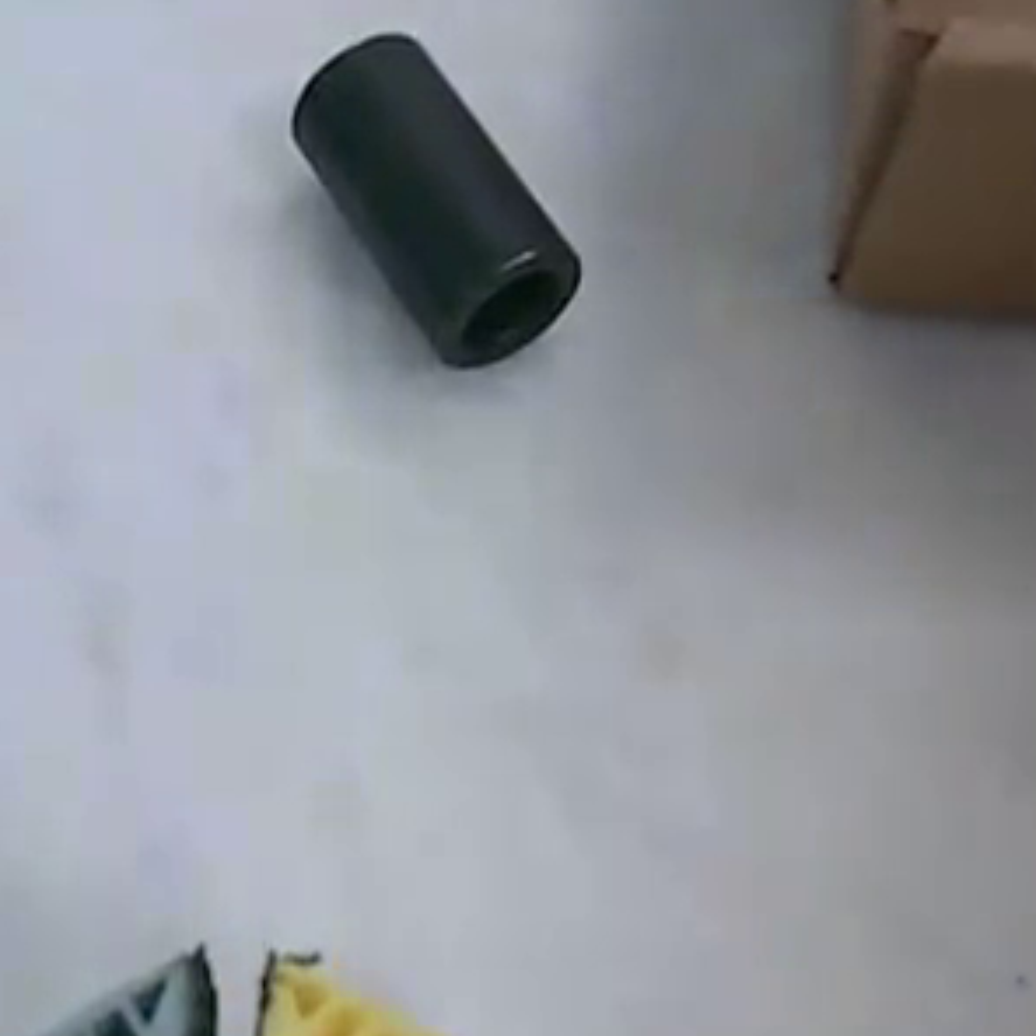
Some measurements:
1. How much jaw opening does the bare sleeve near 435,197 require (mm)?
18 mm.
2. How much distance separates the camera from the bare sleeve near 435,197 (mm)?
172 mm.
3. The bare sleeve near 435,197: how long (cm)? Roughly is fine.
4 cm.
